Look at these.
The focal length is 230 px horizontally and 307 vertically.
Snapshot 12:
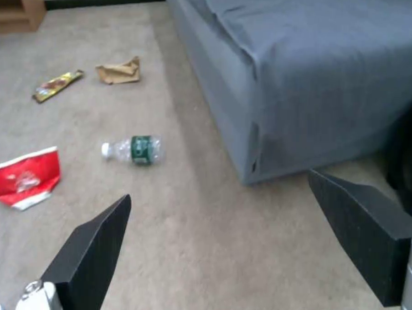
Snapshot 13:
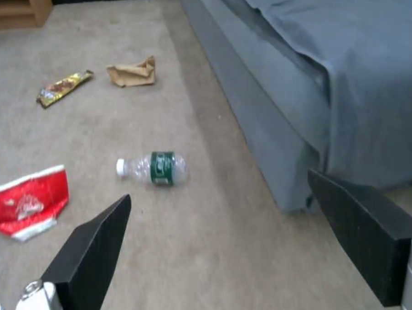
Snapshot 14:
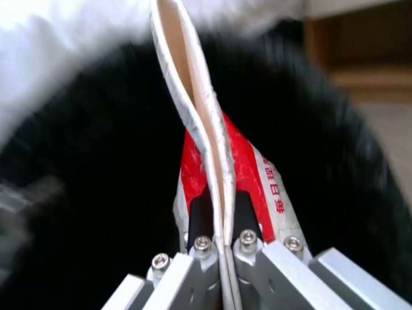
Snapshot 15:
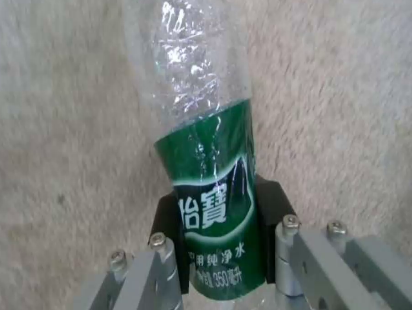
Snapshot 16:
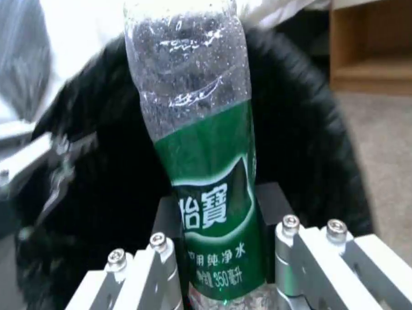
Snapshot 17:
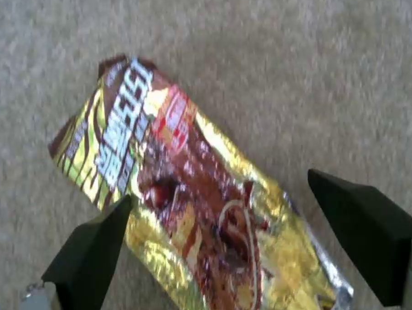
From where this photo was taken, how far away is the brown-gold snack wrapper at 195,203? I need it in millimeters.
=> 118
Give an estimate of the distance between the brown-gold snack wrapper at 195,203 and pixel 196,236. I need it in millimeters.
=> 12
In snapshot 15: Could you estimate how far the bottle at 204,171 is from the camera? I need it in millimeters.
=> 93
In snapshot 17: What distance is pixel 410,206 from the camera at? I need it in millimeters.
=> 127
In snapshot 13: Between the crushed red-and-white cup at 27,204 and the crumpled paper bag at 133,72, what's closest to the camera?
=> crushed red-and-white cup
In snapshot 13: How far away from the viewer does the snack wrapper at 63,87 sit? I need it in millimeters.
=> 810
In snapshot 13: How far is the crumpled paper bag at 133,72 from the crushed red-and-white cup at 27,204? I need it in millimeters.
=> 484
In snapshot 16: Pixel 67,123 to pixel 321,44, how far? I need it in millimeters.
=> 1128
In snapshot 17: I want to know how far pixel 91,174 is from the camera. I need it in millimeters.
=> 126
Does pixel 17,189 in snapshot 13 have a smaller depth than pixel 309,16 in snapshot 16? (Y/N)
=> Y.
